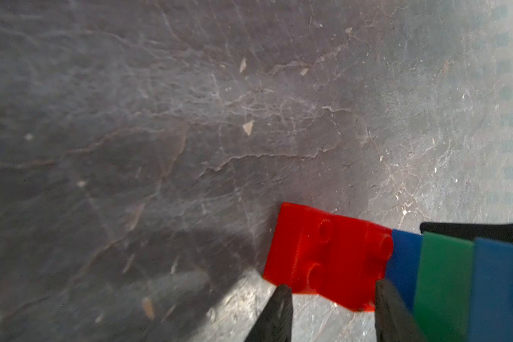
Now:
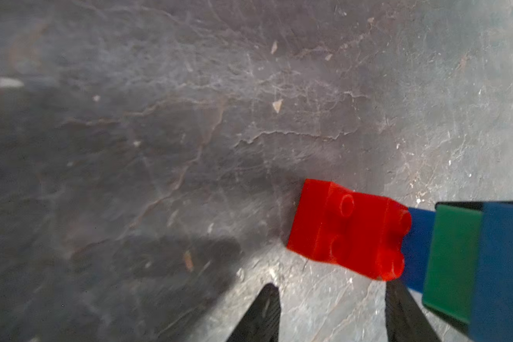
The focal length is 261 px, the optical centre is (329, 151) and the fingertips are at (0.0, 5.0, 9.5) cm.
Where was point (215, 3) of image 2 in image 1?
[173, 22]
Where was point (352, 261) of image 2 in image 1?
[332, 291]
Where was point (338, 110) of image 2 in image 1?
[316, 127]
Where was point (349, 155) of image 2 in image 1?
[330, 172]
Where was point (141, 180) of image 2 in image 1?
[88, 225]
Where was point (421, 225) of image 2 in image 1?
[405, 250]
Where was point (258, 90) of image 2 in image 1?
[225, 113]
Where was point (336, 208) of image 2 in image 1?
[313, 234]
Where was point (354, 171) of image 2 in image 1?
[335, 189]
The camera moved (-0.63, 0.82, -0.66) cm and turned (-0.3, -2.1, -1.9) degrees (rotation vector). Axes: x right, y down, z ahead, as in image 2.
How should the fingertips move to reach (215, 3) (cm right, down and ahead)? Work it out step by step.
Match in image 1: (173, 22)
Lens distortion: small
Without the rotation = (173, 22) rotated by (0.3, 2.1, 1.9) degrees = (190, 18)
Parallax in x = 190 − 215 = -25 px
Pixels from centre = 190 − 329 = -139 px
Depth = (focal length × move right − pixels from centre × move ahead) ÷ parallax = (261 × (-0.63) − (-139) × (-0.66)) ÷ (-25) = (-164.43 − 91.74) ÷ (-25) = -256.17 ÷ (-25) = 10.2 cm
Right of the camera ≈ -4.5 cm
Down from the camera ≈ -5.4 cm
From the fingertips = (right, down, depth) − fingertips = (-4.5, -5.4, 10.2) − (0.0, 5.0, 9.5) = (-4.5, -10.4, 0.7) cm
Is that point where the fingertips would close? no
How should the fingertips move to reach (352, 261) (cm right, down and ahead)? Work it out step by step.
Match in image 1: (332, 291)
Lens distortion: small
Without the rotation = (332, 291) rotated by (0.3, 2.1, 1.9) degrees = (337, 290)
Parallax in y = 290 − 261 = 29 px
Pixels from centre = 290 − 151 = 139 px
Depth = (focal length × move down − pixels from centre × move ahead) ÷ parallax = (261 × 0.82 − 139 × (-0.66)) ÷ 29 = (214.02 − (-91.74)) ÷ 29 = 305.76 ÷ 29 = 10.5 cm
Right of the camera ≈ 0.9 cm
Down from the camera ≈ 4.2 cm
From the fingertips = (right, down, depth) − fingertips = (0.9, 4.2, 10.5) − (0.0, 5.0, 9.5) = (0.9, -0.8, 1.0) cm
Is that point where the fingertips would close? maybe
